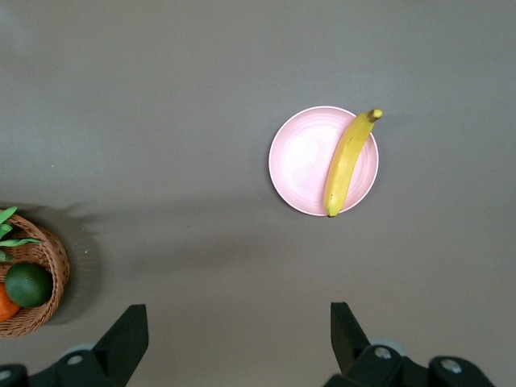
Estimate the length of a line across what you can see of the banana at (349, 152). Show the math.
Physical size ~ 17.9 cm
Edge pixels: (325, 210), (367, 111)
Size in the image = sqrt((367 - 325)**2 + (210 - 111)**2) = 108 px
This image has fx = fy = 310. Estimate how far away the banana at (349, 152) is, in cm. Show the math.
Depth = focal length * physical size / size in the image = 310 * 17.9 / 108 = 51.4 cm
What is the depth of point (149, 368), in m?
0.649
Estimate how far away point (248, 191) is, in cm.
59.8
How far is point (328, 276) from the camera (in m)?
0.613
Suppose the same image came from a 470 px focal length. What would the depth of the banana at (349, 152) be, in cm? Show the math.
Depth = focal length * physical size / size in the image = 470 * 17.9 / 108 = 77.9 cm
